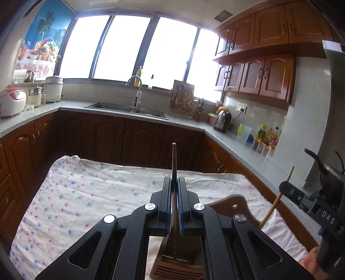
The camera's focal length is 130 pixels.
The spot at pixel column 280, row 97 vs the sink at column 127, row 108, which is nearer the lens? the spot at pixel column 280, row 97
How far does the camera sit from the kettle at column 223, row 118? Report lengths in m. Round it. approximately 1.2 metres
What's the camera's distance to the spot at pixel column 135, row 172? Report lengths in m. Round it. approximately 0.4 metres
